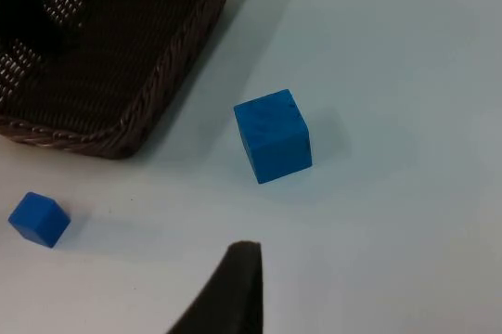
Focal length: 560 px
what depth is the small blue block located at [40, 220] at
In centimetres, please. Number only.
43.6

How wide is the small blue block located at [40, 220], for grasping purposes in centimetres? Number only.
4.0

